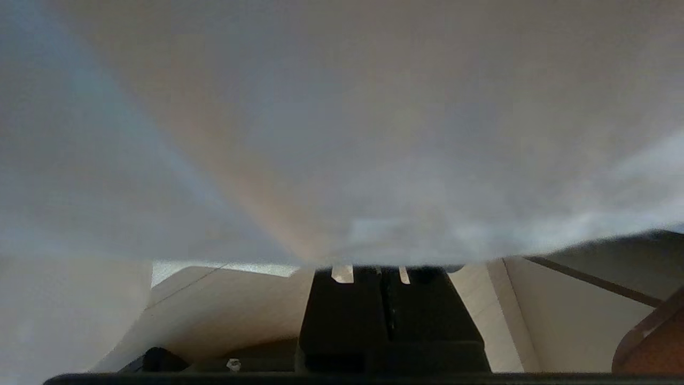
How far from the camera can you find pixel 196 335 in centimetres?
60.8

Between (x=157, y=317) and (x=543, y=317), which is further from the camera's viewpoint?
(x=543, y=317)

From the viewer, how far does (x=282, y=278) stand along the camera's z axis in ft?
2.147

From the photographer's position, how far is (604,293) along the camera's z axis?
61.8cm

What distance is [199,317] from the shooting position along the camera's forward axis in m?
0.603

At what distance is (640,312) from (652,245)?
6.05 inches

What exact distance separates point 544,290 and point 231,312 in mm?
678

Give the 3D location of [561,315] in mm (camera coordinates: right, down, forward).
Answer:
(483, 270, 759)

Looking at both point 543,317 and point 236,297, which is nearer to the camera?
point 236,297

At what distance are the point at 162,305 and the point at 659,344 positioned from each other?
751 mm

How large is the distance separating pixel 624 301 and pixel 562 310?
182 mm

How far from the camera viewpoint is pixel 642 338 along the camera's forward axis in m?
0.495

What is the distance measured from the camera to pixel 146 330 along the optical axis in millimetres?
571

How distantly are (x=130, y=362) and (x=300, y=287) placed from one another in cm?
30.6

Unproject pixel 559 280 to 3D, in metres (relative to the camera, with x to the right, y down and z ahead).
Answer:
(0.450, 0.183, 0.715)

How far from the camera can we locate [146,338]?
0.573 meters

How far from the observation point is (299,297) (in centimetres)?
67.4

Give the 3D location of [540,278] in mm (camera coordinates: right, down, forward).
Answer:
(444, 193, 775)

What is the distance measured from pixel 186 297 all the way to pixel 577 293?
29.25 inches

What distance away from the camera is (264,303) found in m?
0.648
